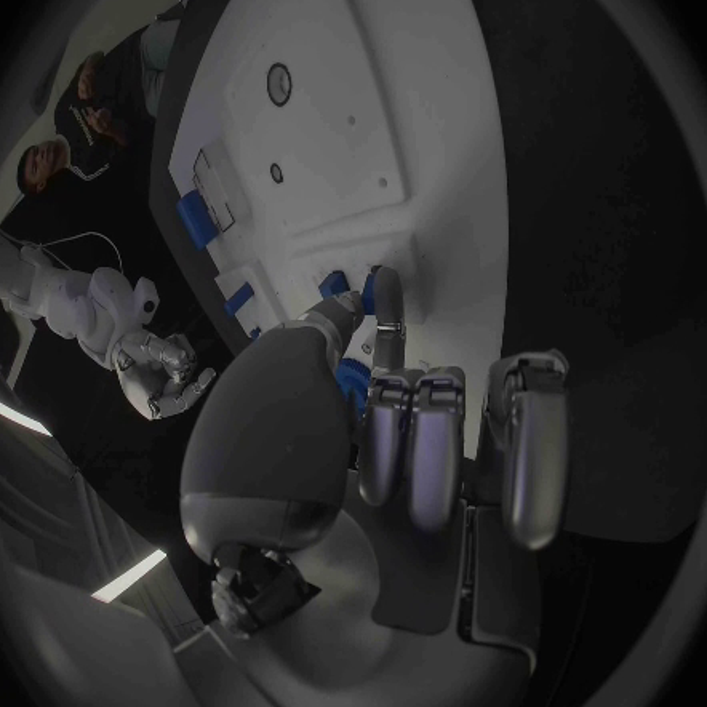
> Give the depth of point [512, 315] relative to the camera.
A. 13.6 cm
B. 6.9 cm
A
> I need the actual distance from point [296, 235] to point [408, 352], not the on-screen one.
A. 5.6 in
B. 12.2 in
A
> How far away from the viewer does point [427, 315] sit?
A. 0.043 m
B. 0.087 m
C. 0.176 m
C
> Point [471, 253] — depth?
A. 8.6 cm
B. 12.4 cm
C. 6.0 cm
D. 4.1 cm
B
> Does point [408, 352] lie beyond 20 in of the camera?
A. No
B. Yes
A
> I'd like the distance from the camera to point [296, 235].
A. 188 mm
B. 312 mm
A
